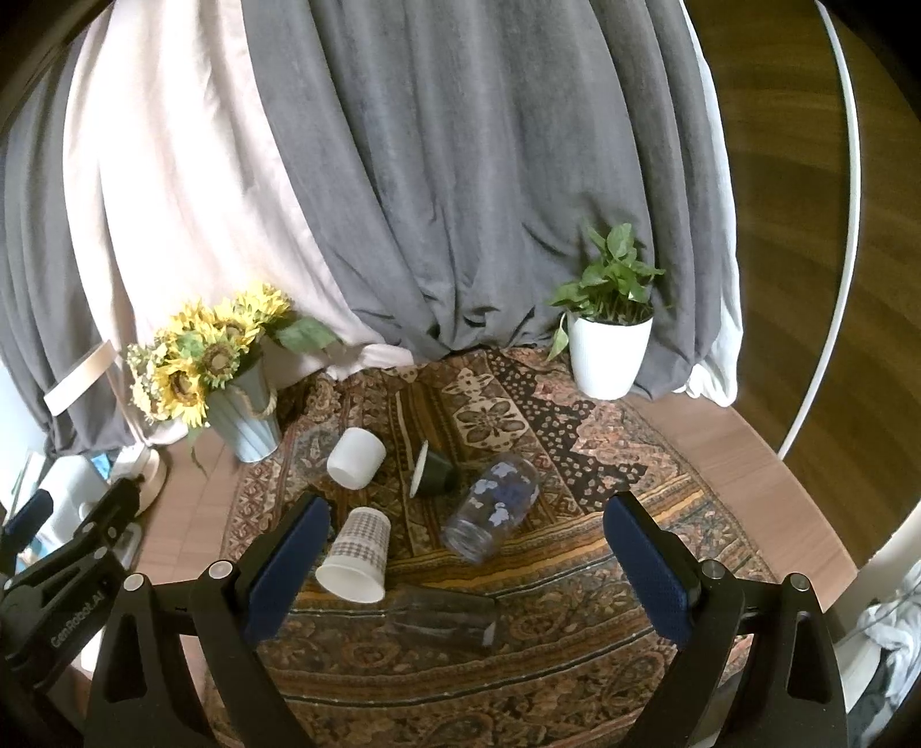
Relative to the plain white cup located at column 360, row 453, the patterned cloth located at column 577, row 663 in camera depth is closer.
The plain white cup is placed, relative to the white plant pot located at column 605, row 354, to the left in this shot.
toward the white plant pot located at column 605, row 354, the camera-relative depth direction for the patterned cloth located at column 577, row 663: farther
Sliding the patterned cloth located at column 577, row 663 over to the sunflower pot located at column 241, row 411 would move it in the image in this vertical direction: up.
the on-screen vertical direction for getting the patterned cloth located at column 577, row 663 to the white plant pot located at column 605, row 354 is up
To be in the horizontal centre of the wrist-camera image, the sunflower pot located at column 241, row 411 would need to be nudged to the right.
Left/right direction to push the sunflower pot located at column 241, row 411 to the patterned cloth located at column 577, row 663: right.
toward the patterned cloth located at column 577, row 663, the camera-relative depth direction for the sunflower pot located at column 241, row 411: closer
